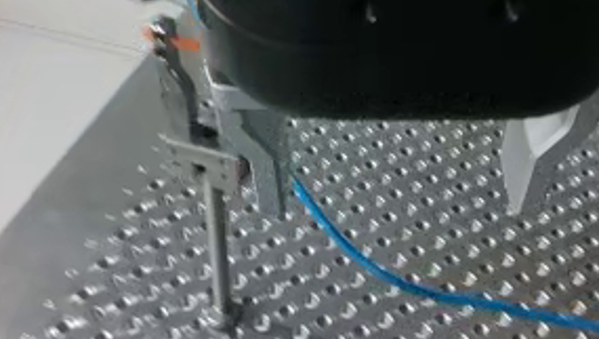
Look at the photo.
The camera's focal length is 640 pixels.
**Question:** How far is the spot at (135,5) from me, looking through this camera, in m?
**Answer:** Looks like 1.466 m.

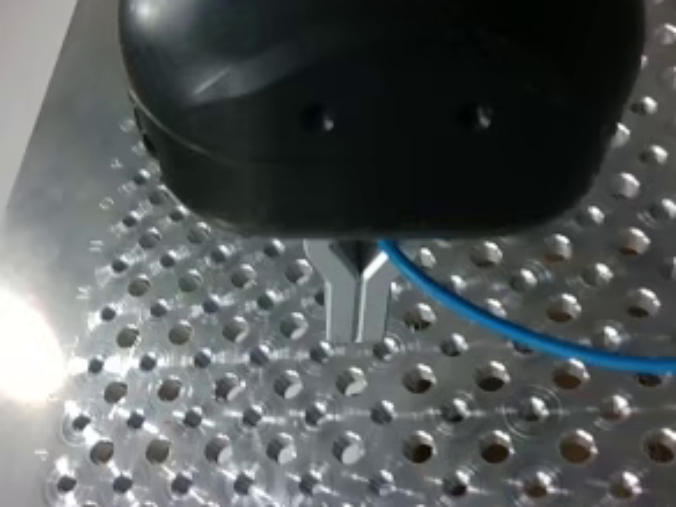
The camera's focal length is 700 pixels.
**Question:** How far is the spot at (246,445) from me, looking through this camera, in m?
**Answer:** Looks like 0.208 m.

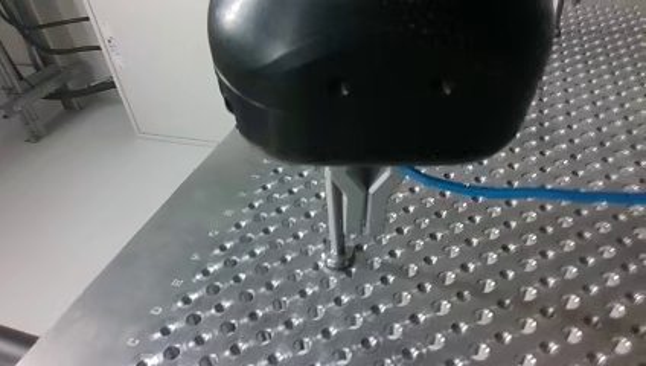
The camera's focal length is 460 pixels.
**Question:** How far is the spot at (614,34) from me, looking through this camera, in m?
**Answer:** Looks like 0.474 m.

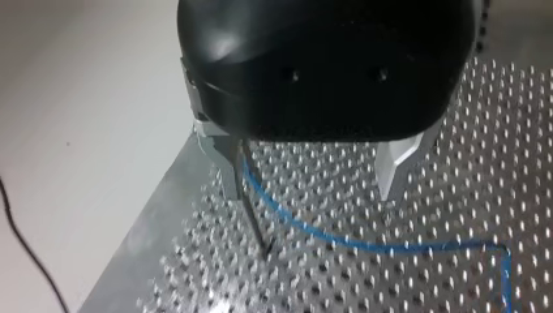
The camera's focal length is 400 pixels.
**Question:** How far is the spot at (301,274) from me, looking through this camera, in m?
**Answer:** Looks like 0.346 m.

